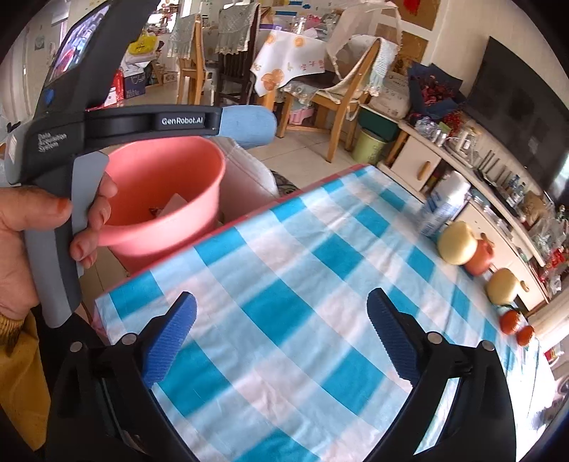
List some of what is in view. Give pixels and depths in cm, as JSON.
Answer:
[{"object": "white-and-blue bottle", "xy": [442, 206], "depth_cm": 29.6}, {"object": "bin", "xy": [199, 160], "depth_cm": 31.2}, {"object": "blue-checked tablecloth", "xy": [320, 248], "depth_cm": 27.6}]

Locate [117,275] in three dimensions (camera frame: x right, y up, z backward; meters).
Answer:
(-0.596, -0.160, -0.619)

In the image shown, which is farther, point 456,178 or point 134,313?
point 456,178

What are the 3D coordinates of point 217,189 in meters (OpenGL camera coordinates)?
(-0.076, 0.051, -0.248)

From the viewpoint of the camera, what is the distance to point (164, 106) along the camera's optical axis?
3.57 inches

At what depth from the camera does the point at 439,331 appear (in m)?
0.222

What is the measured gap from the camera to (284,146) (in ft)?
4.657

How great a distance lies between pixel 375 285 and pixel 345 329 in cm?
7.9

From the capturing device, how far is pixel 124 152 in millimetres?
267

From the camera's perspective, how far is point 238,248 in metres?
0.248

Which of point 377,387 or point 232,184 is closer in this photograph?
point 377,387

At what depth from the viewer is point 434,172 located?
1090mm

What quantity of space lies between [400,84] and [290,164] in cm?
99.0

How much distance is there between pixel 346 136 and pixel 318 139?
22.8 centimetres

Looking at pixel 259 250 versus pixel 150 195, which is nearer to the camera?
pixel 259 250

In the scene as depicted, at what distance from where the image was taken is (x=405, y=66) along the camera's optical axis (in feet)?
3.466

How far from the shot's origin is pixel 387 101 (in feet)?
3.793

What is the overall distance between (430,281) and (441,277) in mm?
37
